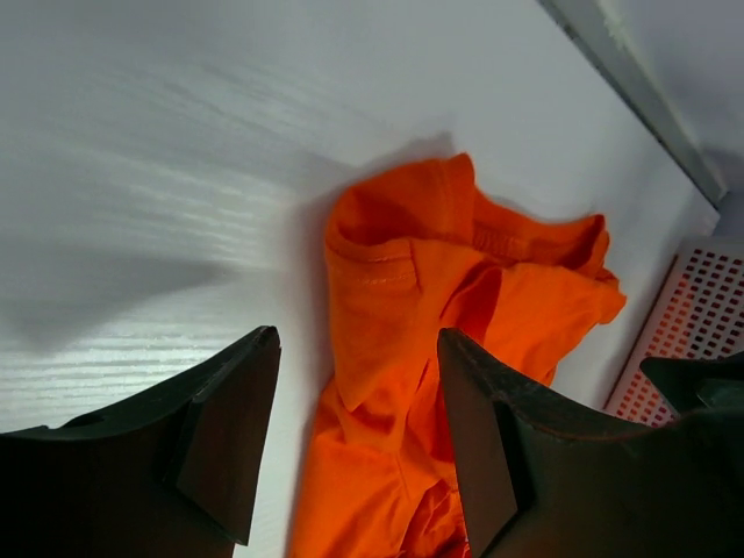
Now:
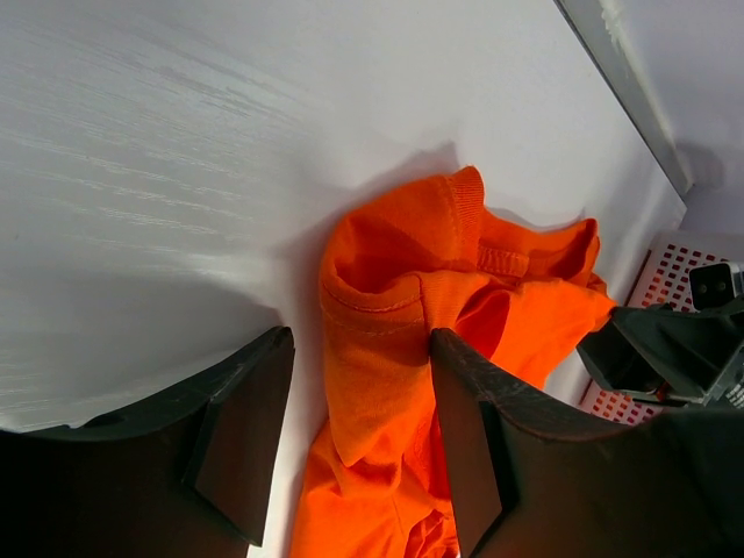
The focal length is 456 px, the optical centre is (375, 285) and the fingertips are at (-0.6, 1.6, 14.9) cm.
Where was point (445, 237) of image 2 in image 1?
[438, 212]
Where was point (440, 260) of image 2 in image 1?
[433, 232]
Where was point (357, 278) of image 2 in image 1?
[356, 240]
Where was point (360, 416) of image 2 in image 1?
[359, 359]
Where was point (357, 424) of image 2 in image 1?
[356, 367]
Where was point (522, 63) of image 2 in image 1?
[516, 65]
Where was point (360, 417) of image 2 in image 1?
[359, 360]
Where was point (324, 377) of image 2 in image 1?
[330, 327]
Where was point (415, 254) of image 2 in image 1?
[411, 224]
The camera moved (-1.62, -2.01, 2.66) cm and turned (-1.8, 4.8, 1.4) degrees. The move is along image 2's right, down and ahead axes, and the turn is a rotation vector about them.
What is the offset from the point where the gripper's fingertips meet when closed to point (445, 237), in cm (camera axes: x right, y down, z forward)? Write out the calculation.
Match in image 1: (438, 212)
Lens distortion: small
Without the rotation = (438, 212) rotated by (1.8, -4.8, -1.4) degrees = (398, 197)
Disparity in x = 398 − 445 = -47 px
Pixels from centre = 398 − 375 = 23 px
Depth = (focal length × move right − pixels from centre × move ahead) / disparity = (456 × (-1.62) − 23 × 2.66) / (-47) = (-738.72 − 61.18) / (-47) = -799.9 / (-47) = 17.0 cm
Right of the camera = (x − centre x) × depth / focal length = (445 − 375) × 17.0 / 456 = 2.6 cm
Down from the camera = (y − centre y) × depth / focal length = (237 − 285) × 17.0 / 456 = -1.8 cm
Offset = (right, down, depth) − fingertips = (2.6, -1.8, 17.0) − (-0.6, 1.6, 14.9) = (3.2, -3.4, 2.1) cm
If I closed now, would that point be between the fingertips? no
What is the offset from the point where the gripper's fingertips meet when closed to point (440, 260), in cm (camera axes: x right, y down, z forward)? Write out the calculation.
Match in image 1: (433, 232)
Lens distortion: small
Without the rotation = (433, 232) rotated by (1.8, -4.8, -1.4) degrees = (393, 217)
Disparity in x = 393 − 440 = -47 px
Pixels from centre = 393 − 375 = 18 px
Depth = (focal length × move right − pixels from centre × move ahead) / disparity = (456 × (-1.62) − 18 × 2.66) / (-47) = (-738.72 − 47.88) / (-47) = -786.6 / (-47) = 16.7 cm
Right of the camera = (x − centre x) × depth / focal length = (440 − 375) × 16.7 / 456 = 2.4 cm
Down from the camera = (y − centre y) × depth / focal length = (260 − 285) × 16.7 / 456 = -0.9 cm
Offset = (right, down, depth) − fingertips = (2.4, -0.9, 16.7) − (-0.6, 1.6, 14.9) = (3.0, -2.5, 1.8) cm
If I closed now, would that point be between the fingertips? no
